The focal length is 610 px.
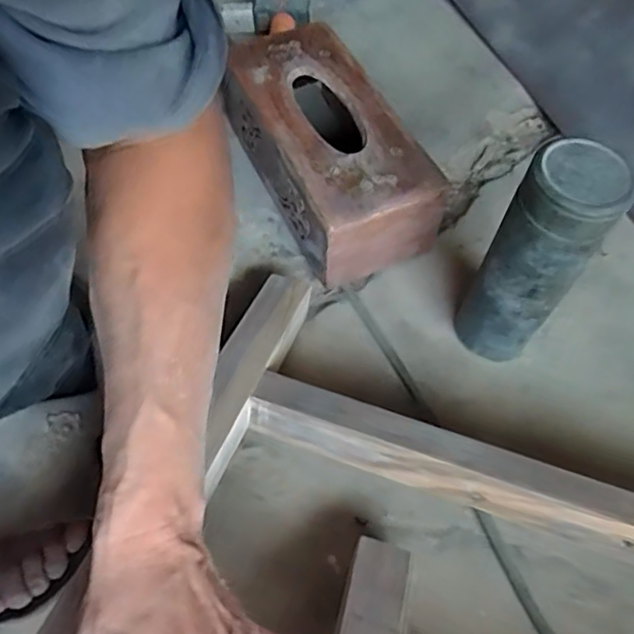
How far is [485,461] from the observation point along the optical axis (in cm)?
44.6

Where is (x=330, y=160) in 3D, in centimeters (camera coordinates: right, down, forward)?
(1.2, -14.1, 55.6)

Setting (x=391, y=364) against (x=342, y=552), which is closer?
(x=342, y=552)

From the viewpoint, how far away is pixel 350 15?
0.851 metres

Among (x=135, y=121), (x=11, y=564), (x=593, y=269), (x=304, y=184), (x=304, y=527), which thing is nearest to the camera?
(x=135, y=121)

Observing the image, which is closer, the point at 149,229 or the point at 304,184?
the point at 149,229

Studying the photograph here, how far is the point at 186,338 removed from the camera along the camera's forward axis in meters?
0.314

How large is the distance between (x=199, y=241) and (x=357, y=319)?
293mm

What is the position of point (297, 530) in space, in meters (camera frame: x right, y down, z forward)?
(-0.016, 0.172, 0.495)

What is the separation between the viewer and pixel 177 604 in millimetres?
285

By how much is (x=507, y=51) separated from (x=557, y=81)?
0.081 metres

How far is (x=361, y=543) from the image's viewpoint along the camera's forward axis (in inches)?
17.72

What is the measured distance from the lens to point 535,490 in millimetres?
434

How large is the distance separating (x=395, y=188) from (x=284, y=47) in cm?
21.2

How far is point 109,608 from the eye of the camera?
279 millimetres

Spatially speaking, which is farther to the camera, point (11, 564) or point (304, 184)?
point (304, 184)

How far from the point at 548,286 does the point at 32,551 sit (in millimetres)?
425

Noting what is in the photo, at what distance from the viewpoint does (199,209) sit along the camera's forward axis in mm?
319

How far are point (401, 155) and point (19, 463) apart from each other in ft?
1.336

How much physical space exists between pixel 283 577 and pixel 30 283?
323 millimetres

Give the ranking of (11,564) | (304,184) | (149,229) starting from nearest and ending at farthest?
(149,229)
(11,564)
(304,184)

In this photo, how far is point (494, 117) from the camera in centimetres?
74.9

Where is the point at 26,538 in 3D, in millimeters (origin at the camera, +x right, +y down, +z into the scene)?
(-209, 159, 442)
